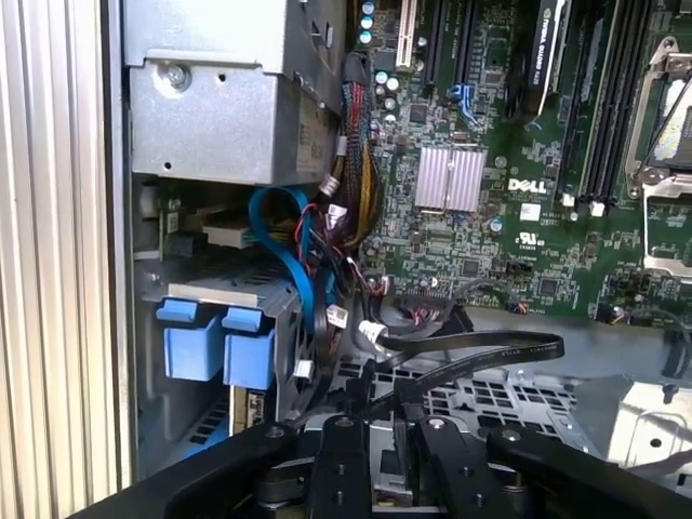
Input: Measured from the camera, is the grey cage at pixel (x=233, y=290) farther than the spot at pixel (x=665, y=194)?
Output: Nope
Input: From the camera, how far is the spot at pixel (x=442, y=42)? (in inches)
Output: About 11.2 inches from the camera.
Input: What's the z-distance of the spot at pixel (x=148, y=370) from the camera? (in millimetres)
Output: About 221 millimetres from the camera.
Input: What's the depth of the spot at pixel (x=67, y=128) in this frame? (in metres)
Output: The camera is 0.170 metres from the spot at pixel (x=67, y=128).
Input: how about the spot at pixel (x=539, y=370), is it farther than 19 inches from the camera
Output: Nope
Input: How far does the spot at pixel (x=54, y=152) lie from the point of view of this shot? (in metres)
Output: I'd estimate 0.173 metres.
